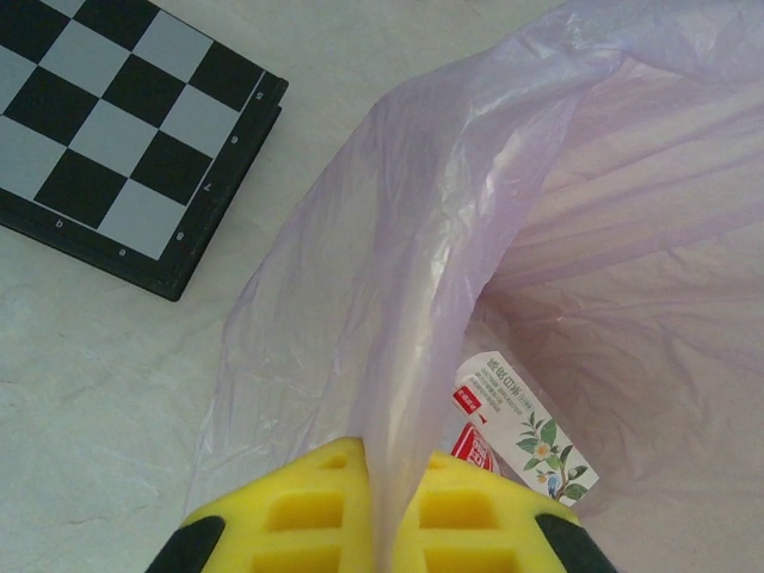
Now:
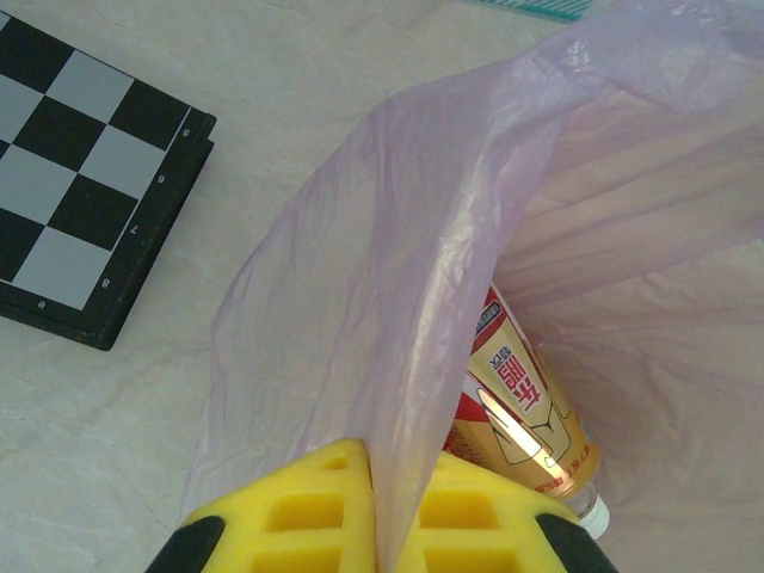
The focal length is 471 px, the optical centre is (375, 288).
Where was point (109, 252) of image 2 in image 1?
[184, 207]
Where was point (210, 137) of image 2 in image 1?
[280, 102]
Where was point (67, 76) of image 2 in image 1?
[152, 36]
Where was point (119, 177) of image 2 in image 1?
[196, 135]
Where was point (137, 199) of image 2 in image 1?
[212, 158]
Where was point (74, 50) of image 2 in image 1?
[159, 10]
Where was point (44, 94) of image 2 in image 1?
[131, 52]
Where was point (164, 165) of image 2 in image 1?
[237, 126]
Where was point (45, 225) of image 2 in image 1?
[128, 177]
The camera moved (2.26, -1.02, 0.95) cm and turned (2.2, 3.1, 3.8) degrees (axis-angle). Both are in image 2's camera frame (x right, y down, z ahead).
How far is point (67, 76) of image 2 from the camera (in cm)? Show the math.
Same point in image 1: (152, 36)
Lens distortion: small
Corrected for the turn = (152, 36) rotated by (-2.2, -3.1, -3.8) degrees = (109, 68)
Shift in x = 109 - 67 = 42 px
Pixels from centre = 109 - 375 = -266 px
Depth = (focal length * move right - pixels from centre * move ahead) / shift = (471 * 2.26 - (-266) * 0.95) / 42 = (1064.46 - (-252.7)) / 42 = 1317.16 / 42 = 31.4 cm
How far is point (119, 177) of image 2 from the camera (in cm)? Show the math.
Same point in image 1: (196, 135)
Lens distortion: small
Corrected for the turn = (196, 135) rotated by (-2.2, -3.1, -3.8) degrees = (159, 165)
Shift in x = 159 - 119 = 40 px
Pixels from centre = 159 - 375 = -216 px
Depth = (focal length * move right - pixels from centre * move ahead) / shift = (471 * 2.26 - (-216) * 0.95) / 40 = (1064.46 - (-205.2)) / 40 = 1269.66 / 40 = 31.7 cm
